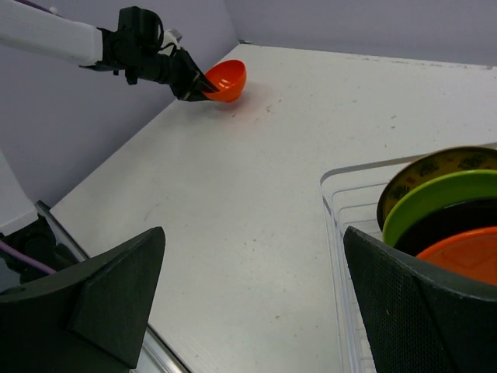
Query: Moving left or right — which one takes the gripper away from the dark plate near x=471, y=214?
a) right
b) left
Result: b
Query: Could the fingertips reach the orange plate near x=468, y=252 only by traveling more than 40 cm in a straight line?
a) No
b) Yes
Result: a
